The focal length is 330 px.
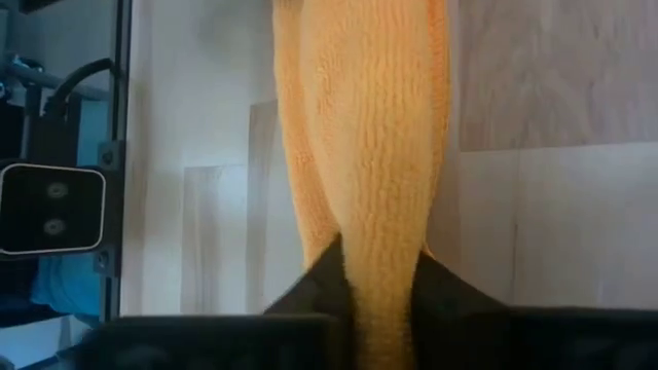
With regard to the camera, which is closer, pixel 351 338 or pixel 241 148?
pixel 351 338

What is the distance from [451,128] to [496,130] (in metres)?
0.01

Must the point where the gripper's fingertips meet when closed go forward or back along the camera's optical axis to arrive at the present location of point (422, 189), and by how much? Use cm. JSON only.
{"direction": "back", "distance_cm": 2.5}

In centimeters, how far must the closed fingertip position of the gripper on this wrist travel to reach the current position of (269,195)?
5.0

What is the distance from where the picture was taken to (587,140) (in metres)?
0.09

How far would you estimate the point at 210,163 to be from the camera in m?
0.16

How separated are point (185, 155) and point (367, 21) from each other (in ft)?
0.39

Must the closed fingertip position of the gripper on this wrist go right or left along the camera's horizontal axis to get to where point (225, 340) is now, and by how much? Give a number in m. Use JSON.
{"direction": "left", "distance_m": 0.021}

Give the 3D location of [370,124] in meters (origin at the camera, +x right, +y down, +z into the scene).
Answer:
(0.010, -0.016, 0.084)

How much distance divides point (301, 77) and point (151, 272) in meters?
0.14

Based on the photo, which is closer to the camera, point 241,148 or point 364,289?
point 364,289

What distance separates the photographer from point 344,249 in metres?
0.08

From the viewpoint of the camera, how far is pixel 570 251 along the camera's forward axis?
0.09 m

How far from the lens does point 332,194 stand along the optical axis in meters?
0.09

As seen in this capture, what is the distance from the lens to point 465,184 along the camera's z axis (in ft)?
0.34

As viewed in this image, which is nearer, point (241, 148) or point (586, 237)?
point (586, 237)

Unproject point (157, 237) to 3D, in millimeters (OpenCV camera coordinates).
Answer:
(-92, 28, 179)

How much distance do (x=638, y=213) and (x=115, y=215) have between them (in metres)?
0.23

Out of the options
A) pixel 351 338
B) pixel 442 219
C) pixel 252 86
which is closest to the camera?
pixel 351 338

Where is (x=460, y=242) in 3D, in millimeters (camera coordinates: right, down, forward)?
(41, 17, 103)

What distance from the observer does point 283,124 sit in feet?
0.39

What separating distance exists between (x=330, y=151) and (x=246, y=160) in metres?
0.07

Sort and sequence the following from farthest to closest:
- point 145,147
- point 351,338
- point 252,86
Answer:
1. point 145,147
2. point 252,86
3. point 351,338

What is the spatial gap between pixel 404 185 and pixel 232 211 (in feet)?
0.31

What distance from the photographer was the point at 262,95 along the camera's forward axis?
144 mm

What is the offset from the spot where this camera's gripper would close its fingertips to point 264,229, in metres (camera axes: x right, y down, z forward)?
(-0.038, 0.000, 0.033)

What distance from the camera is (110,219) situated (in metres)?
0.19
